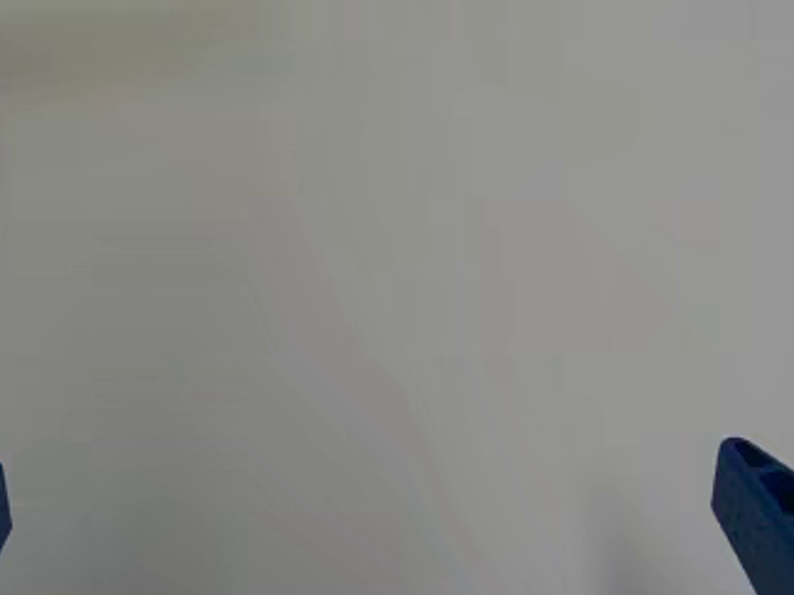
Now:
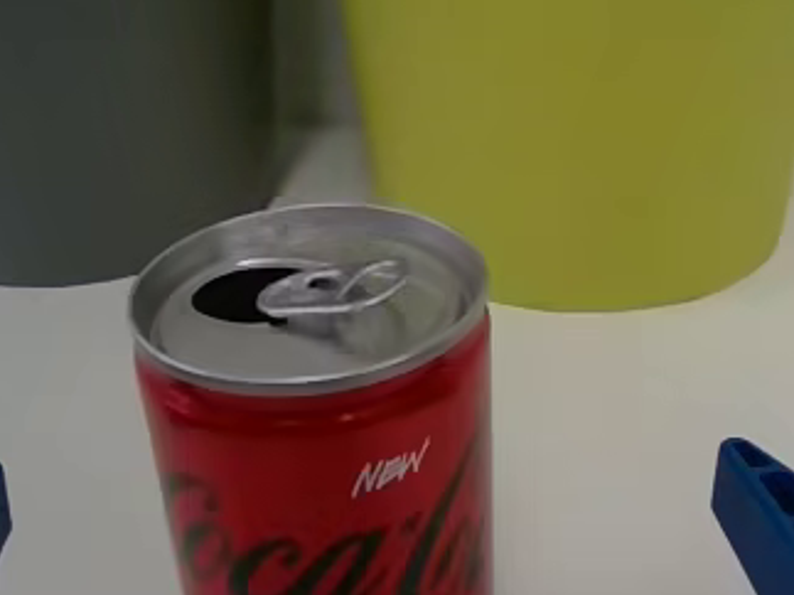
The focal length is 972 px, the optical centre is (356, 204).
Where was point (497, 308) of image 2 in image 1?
out of view
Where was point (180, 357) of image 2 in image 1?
out of view
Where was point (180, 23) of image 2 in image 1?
out of view
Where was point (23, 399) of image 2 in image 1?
out of view
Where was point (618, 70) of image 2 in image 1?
out of view
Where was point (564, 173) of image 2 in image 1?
out of view
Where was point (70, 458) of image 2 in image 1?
out of view
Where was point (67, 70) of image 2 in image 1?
out of view
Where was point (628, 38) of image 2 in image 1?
out of view
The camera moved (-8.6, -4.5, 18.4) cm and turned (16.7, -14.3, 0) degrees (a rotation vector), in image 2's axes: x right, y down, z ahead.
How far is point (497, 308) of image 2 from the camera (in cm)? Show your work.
In image 1: out of view, so can't triangulate
Estimated depth: about 33.0 cm
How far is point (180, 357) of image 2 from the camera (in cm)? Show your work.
In image 1: out of view, so can't triangulate
Estimated depth: about 12.3 cm
